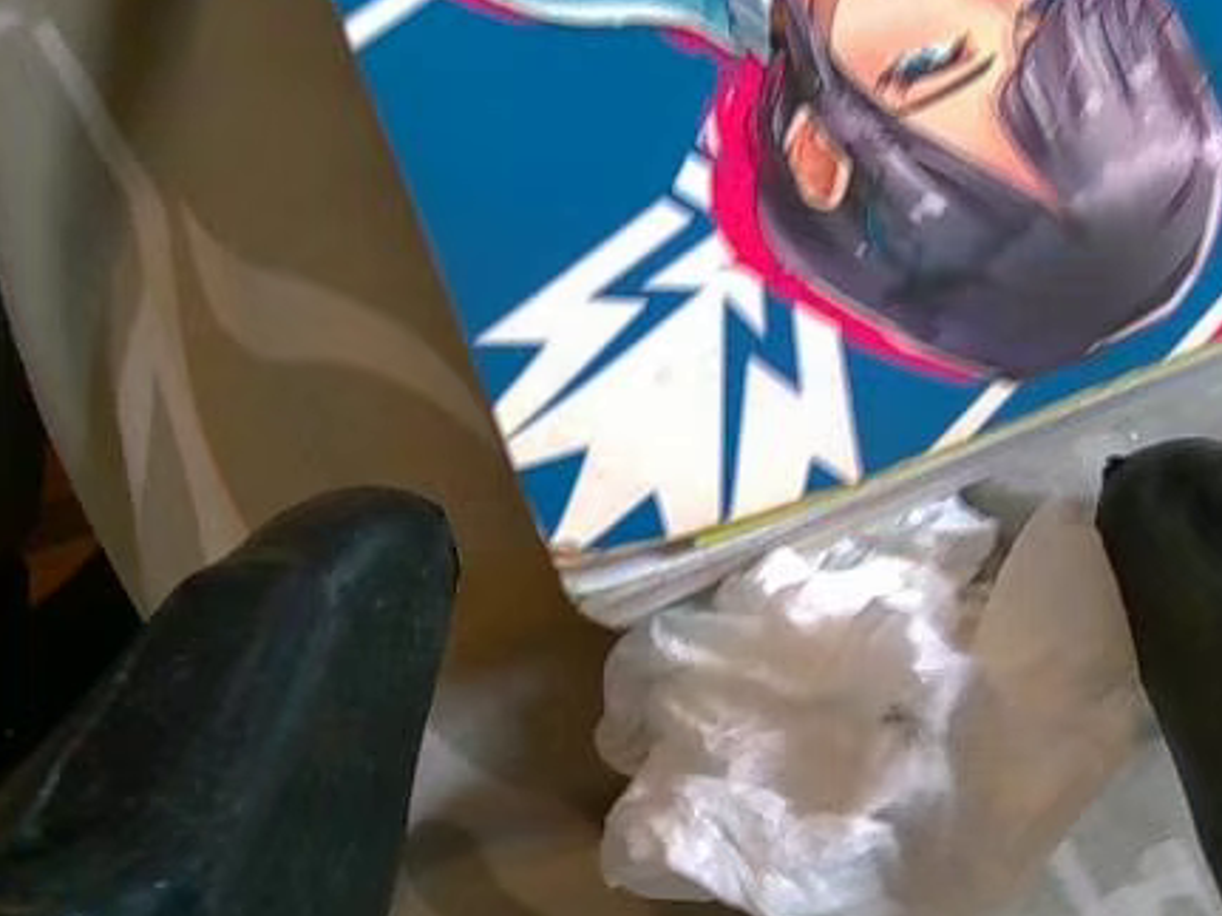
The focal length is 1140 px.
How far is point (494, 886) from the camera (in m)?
0.115
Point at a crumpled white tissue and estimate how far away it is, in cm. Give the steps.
Location: (778, 750)
Endpoints: (615, 802), (1136, 674)
Apparent size = √((1136 − 615)² + (802 − 674)²) = 536 px
Physical size ≈ 4.6 cm
Distance = focal length × physical size / apparent size = 1140 × 4.6 / 536 = 9.8 cm
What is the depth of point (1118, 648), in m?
0.100
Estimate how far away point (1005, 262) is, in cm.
9.7
